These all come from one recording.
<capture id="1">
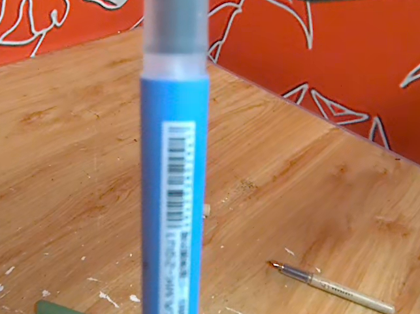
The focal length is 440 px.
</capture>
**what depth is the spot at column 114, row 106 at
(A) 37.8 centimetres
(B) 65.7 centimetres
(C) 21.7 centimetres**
(B)

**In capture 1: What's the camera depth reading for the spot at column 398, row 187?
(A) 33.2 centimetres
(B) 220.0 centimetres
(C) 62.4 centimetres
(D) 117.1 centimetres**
(C)

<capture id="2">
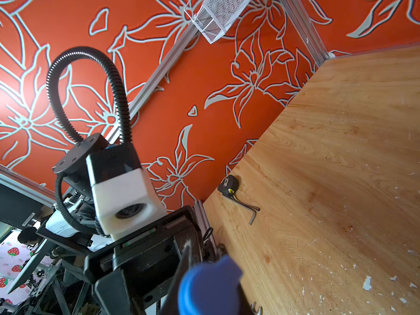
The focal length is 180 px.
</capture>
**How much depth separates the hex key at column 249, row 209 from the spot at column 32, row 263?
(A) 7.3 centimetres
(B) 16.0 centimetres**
(B)

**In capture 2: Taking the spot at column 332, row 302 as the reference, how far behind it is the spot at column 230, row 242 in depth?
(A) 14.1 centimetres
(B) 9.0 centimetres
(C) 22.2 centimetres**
(C)

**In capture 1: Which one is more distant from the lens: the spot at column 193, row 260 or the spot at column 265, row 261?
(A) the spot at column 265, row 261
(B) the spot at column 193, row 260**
(A)

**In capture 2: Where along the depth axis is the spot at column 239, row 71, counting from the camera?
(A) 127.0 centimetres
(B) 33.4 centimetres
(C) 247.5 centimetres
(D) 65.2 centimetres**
(D)

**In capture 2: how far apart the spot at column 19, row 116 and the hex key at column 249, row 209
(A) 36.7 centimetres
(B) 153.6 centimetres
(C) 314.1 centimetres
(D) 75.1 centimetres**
(D)

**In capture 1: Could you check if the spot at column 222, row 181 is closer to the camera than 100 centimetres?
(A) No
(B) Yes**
(B)

